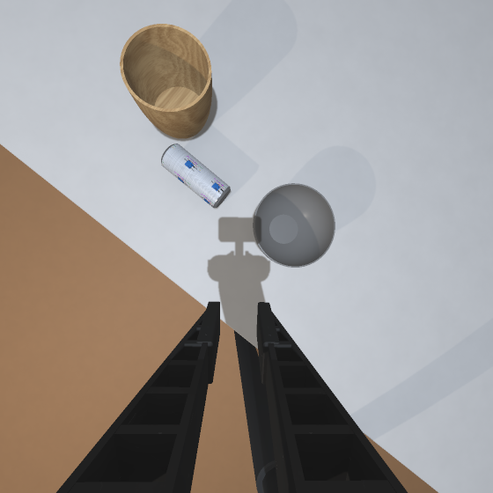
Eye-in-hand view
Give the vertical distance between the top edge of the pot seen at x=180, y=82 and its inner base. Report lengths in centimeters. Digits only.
11
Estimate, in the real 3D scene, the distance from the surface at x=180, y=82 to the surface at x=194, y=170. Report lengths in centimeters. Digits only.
19
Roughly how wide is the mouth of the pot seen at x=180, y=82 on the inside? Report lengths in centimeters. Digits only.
13
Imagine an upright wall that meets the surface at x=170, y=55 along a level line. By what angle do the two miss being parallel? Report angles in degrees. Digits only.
5
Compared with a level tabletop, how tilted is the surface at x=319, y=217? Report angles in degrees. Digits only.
63
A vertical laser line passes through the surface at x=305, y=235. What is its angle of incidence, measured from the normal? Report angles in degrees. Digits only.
44
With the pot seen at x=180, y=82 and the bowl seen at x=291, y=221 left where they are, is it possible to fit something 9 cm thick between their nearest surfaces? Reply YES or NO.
YES
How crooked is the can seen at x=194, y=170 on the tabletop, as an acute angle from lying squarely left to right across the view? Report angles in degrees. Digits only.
39
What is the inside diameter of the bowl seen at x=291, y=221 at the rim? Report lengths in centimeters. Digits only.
15
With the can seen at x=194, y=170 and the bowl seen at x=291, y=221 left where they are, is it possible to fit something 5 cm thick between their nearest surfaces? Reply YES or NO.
YES
